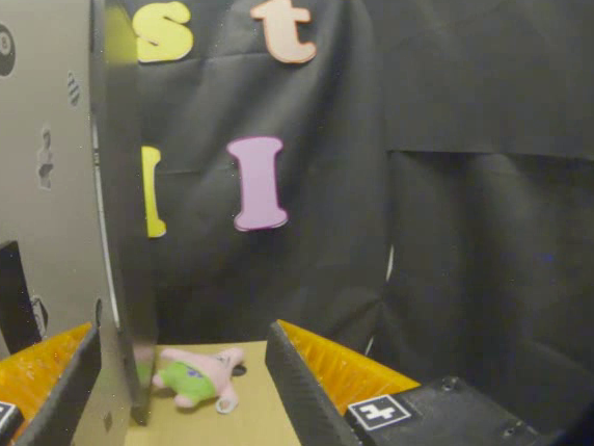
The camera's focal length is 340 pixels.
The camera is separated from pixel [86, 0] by 0.300 meters.
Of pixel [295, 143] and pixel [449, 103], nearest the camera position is pixel [449, 103].
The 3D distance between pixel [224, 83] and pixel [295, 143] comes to 0.305 meters.
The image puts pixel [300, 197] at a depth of 1.106 meters.
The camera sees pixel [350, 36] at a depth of 1.013 meters.
